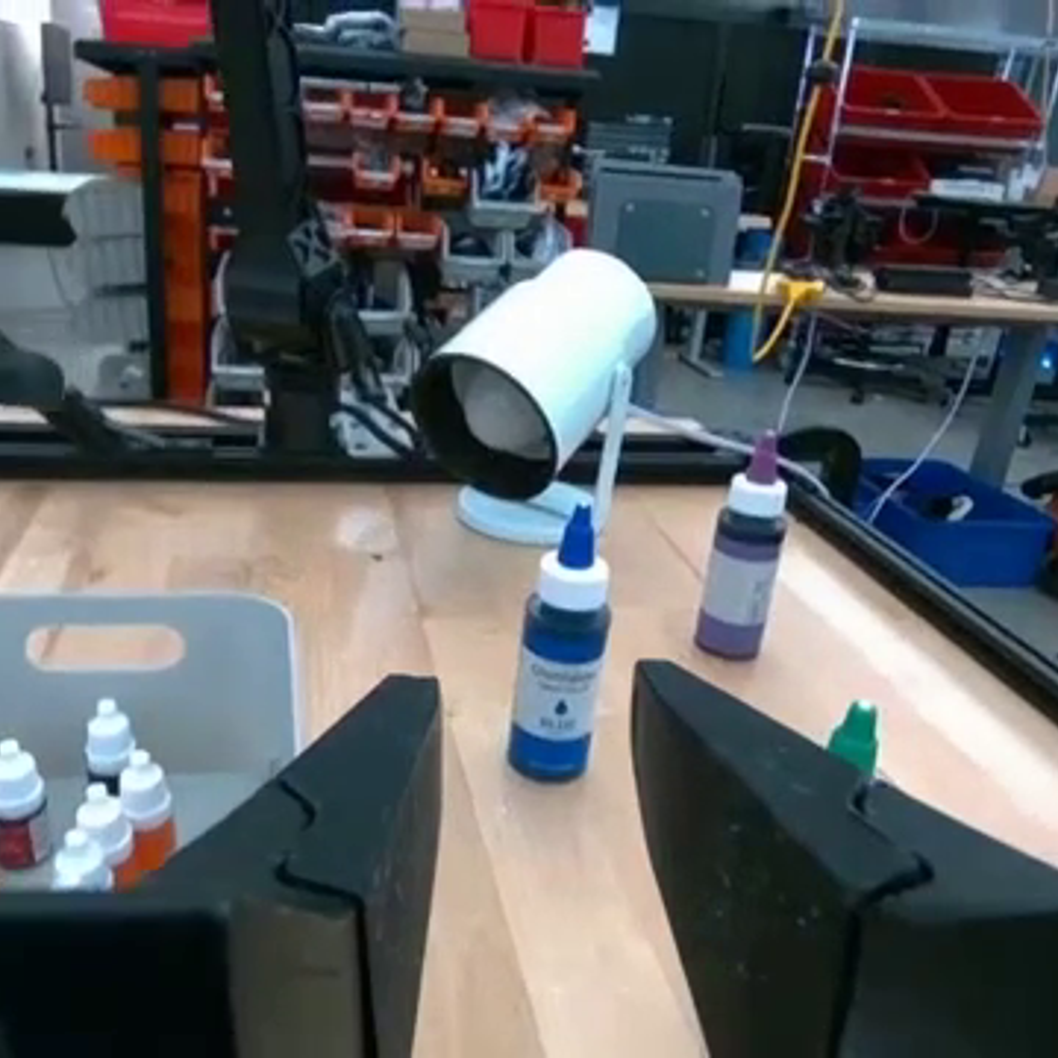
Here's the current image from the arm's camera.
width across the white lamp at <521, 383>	12.3 cm.
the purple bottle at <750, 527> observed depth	45.4 cm.
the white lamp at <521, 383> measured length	17.6 cm.
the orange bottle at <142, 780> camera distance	30.7 cm.
